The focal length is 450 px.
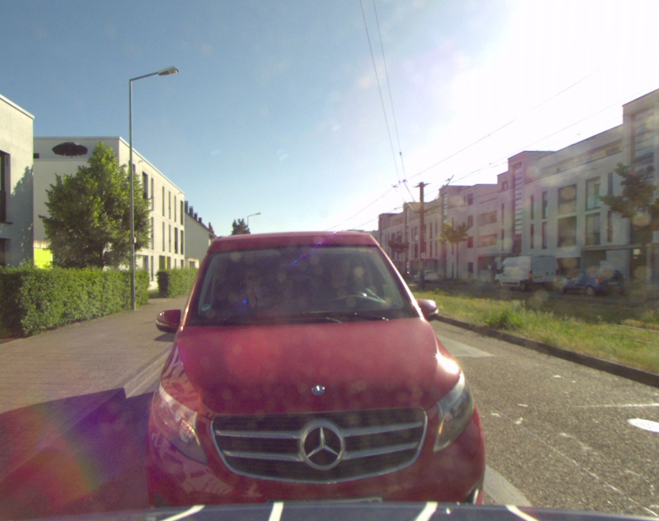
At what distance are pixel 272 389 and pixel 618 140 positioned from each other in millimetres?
43402

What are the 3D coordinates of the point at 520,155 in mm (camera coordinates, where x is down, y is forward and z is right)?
(-10437, 48990, 18792)

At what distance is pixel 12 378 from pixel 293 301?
4.40 metres

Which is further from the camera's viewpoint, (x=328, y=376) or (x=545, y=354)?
(x=545, y=354)

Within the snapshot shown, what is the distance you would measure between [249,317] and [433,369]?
1990 millimetres

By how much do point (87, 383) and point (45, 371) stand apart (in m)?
1.14

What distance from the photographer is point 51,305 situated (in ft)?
32.2

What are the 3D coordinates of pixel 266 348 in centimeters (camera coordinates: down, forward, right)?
(55, 277, -41)

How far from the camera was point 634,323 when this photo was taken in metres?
13.6

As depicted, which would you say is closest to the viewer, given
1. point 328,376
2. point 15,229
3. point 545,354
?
point 328,376

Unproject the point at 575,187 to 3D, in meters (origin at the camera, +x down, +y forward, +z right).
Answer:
(-6.25, 42.81, 21.04)

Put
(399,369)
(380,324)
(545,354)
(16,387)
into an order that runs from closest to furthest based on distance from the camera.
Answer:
(399,369), (380,324), (16,387), (545,354)

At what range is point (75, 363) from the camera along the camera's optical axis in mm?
7230

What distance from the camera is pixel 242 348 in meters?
2.81

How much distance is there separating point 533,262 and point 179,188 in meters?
29.8

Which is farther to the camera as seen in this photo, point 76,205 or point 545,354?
point 76,205

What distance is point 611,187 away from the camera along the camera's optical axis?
1456 inches

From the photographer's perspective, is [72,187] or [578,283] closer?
[72,187]

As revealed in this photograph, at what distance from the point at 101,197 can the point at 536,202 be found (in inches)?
1607

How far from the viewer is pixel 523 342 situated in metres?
9.32

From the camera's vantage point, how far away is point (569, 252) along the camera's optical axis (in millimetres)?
41422

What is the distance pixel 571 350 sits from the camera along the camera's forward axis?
26.8 ft

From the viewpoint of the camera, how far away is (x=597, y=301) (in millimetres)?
23684
